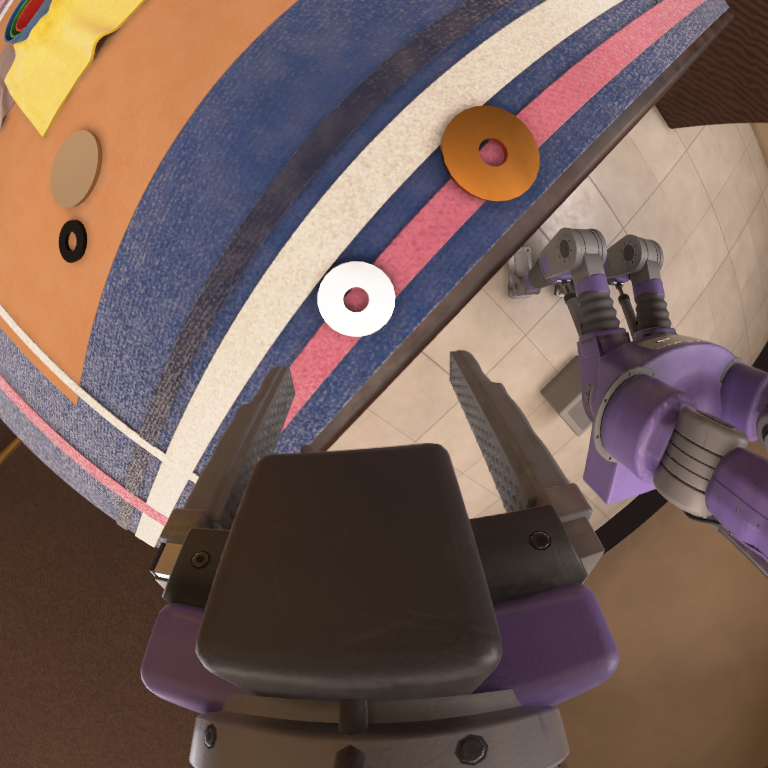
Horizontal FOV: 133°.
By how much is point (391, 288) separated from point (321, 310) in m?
0.072

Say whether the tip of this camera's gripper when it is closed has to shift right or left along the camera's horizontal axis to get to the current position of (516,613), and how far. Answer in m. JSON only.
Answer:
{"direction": "right", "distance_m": 0.028}

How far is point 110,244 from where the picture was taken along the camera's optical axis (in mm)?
272

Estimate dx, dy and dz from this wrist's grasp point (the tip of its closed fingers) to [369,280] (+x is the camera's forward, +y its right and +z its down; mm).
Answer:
(139, -7, -93)

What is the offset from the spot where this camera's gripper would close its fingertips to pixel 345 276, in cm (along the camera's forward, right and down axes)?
(13.6, -3.0, -9.7)

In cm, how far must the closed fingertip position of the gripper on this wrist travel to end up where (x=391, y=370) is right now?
20.8

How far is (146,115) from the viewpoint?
20.8 centimetres

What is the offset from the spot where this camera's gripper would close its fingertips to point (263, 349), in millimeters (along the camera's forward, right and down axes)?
(175, -124, -32)

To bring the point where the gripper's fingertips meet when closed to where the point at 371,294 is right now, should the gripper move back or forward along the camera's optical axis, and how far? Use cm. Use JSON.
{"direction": "forward", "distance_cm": 14.5}

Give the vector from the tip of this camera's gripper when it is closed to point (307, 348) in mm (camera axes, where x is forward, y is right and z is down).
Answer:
(177, -74, -32)

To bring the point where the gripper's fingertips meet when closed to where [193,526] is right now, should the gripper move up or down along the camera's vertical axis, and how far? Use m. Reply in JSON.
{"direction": "down", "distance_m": 0.042}

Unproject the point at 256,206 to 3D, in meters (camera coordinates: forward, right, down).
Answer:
(0.273, -0.123, -0.171)

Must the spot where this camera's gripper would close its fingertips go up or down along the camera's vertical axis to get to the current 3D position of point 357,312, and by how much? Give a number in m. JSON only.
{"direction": "up", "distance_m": 0.065}

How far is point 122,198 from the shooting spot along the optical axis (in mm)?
249

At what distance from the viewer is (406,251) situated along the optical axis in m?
0.303

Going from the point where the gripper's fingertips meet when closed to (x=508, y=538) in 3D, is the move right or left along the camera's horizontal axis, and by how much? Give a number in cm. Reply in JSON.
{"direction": "right", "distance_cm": 3.1}

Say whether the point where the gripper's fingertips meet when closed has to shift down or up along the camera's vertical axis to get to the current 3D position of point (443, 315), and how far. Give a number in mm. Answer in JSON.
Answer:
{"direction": "up", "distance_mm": 68}

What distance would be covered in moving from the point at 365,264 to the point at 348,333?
2.83 inches

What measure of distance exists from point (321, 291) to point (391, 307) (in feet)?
0.231

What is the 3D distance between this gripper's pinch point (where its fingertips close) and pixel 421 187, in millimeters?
216
